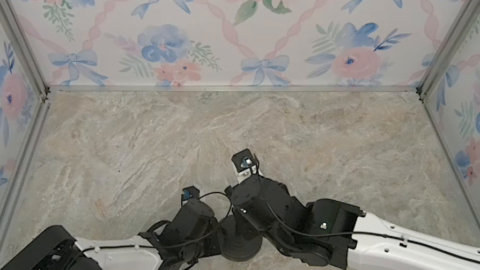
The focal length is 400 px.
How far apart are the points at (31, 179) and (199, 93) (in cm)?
52.5
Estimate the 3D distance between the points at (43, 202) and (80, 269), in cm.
54.9
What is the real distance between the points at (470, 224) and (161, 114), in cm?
84.1
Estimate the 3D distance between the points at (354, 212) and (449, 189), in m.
0.65
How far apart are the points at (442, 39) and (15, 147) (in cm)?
124.8
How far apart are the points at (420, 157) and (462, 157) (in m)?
0.13
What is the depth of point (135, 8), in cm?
106.0
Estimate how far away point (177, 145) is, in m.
1.10
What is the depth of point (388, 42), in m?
1.14
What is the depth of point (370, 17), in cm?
107.5
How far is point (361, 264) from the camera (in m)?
0.50
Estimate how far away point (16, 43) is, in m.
1.09
